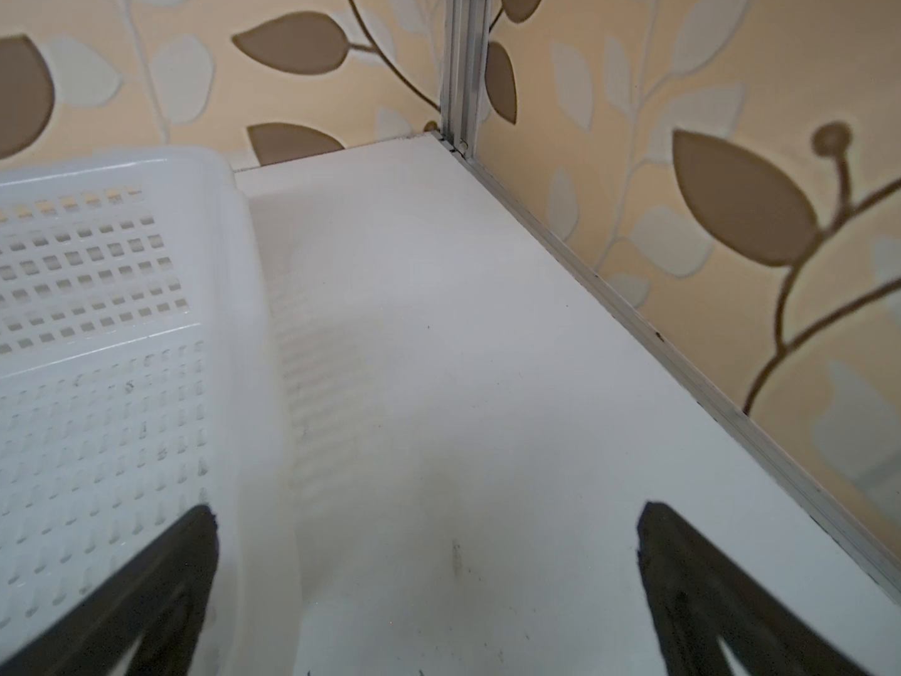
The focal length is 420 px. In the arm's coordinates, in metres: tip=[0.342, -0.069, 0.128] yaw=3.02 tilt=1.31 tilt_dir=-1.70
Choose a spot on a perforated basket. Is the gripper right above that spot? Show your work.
Perforated basket: pixel (47, 386)
Where the gripper would land: (420, 648)
Offset right in the picture ≈ -0.220 m
Offset up in the picture ≈ 0.117 m
Picture right, in the arm's axes = (cos(yaw), sin(yaw)) = (cos(3.02), sin(3.02)) = (-0.993, 0.121)
Picture up, in the arm's axes = (-sin(yaw), cos(yaw)) = (-0.121, -0.993)
Move = offset right × picture right + offset up × picture up = -0.220 × (-0.993, 0.121) + 0.117 × (-0.121, -0.993) = (0.204, -0.143) m
Goal = tip + move = (0.342, -0.069) + (0.204, -0.143) = (0.546, -0.212) m
Length of the move = √(0.204² + (-0.143)²) = 0.249 m
Lined up (within 0.02 m)? 0.249 ≥ 0.02, so no
